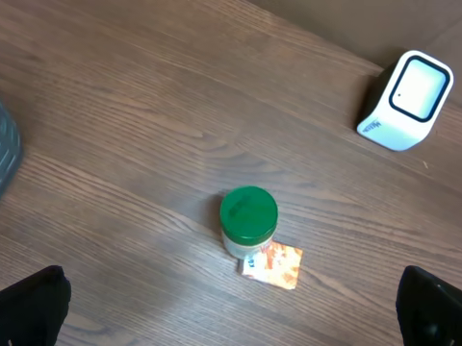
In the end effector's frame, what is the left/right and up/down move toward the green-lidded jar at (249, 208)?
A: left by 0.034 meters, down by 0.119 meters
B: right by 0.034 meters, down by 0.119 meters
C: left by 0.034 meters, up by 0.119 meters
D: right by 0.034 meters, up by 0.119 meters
B
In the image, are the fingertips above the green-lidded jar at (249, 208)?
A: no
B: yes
A
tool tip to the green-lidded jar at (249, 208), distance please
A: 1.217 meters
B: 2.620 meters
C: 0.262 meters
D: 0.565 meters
C
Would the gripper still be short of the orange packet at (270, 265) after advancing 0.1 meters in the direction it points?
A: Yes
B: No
A
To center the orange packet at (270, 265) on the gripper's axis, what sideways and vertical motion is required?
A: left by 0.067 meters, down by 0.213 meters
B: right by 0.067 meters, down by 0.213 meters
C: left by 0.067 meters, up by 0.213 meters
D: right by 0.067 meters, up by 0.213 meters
B
